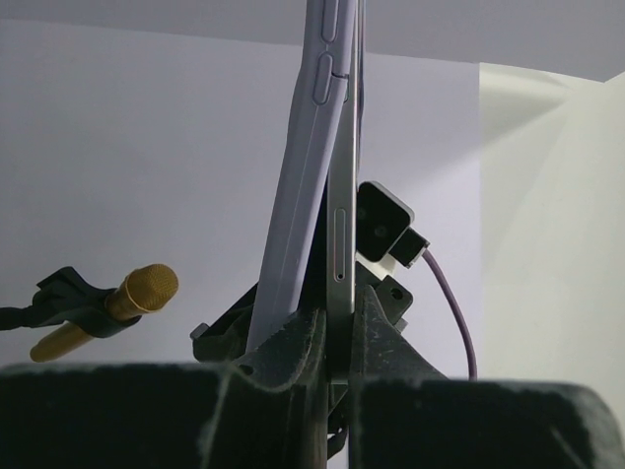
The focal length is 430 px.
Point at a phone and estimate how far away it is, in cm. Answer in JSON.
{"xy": [320, 89], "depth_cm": 10.6}
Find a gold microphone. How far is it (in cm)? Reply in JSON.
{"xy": [146, 291], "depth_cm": 42.9}
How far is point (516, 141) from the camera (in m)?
0.99
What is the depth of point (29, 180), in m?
0.68
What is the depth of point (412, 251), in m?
0.29
